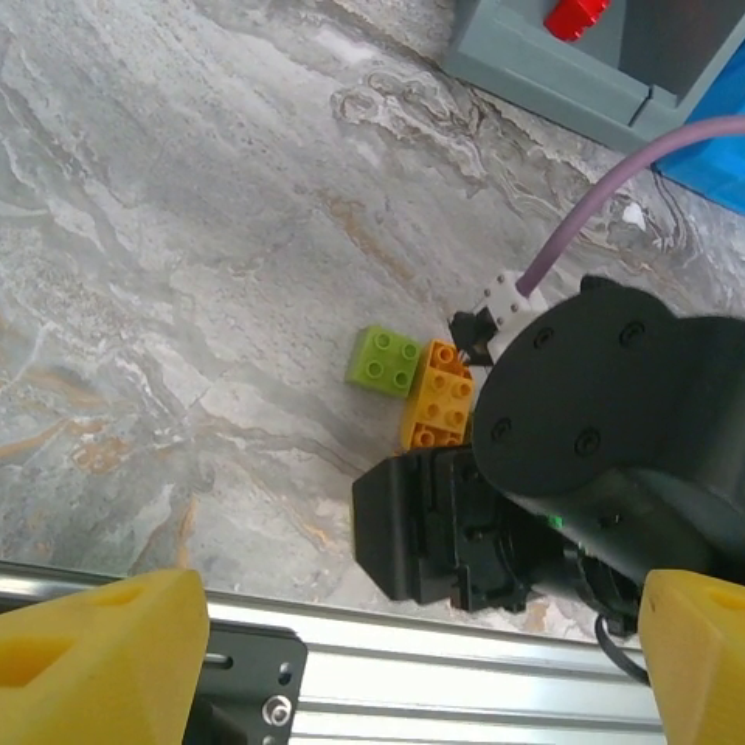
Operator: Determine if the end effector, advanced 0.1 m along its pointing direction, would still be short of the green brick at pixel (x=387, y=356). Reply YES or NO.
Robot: YES
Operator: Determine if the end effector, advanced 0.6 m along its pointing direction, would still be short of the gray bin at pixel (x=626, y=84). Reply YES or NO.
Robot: NO
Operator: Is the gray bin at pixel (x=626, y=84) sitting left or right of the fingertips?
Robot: right
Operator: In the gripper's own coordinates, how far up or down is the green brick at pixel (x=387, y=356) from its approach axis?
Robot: down by 0.061 m
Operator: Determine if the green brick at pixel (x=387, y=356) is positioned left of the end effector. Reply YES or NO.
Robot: YES
